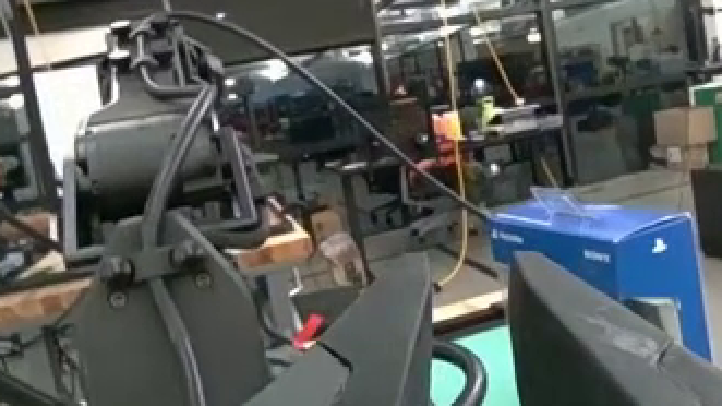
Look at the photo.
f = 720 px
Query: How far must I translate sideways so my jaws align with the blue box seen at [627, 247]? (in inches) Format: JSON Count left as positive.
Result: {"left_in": -4.8}
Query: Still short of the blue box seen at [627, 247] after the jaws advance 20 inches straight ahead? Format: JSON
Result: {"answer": false}
